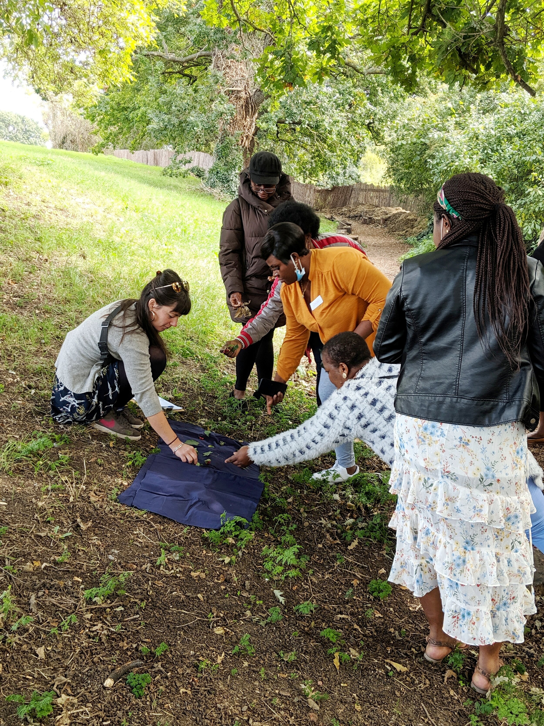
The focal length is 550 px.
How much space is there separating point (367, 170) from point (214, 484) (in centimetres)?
3822

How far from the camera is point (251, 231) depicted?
4.39 meters

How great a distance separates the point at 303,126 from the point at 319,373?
14436mm

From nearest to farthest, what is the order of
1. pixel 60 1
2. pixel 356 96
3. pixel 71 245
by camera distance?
pixel 71 245
pixel 60 1
pixel 356 96

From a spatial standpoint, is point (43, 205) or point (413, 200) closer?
point (43, 205)

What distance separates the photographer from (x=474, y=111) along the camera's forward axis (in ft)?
48.5

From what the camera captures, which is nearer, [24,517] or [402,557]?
[402,557]

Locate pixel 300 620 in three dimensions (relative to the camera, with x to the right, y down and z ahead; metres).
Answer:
(0.14, 1.26, 2.68)

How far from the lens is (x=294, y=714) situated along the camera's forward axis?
2.19m

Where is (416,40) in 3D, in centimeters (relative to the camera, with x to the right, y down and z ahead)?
(134, -300, 508)

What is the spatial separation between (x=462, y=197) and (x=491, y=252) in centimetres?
21

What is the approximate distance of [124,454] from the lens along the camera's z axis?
3.59 m

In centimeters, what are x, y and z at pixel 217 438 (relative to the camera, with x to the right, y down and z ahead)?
(-41, 56, 407)

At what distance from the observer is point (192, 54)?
17078 millimetres

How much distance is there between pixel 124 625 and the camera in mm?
2418

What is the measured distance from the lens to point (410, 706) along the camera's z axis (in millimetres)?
2277

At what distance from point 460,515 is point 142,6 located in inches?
441

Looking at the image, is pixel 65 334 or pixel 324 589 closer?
pixel 324 589

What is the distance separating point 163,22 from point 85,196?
10787 mm

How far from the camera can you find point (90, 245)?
7.15 m

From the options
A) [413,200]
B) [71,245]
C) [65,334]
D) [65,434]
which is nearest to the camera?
[65,434]

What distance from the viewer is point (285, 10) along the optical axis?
6.77m

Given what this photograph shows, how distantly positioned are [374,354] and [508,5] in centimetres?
386
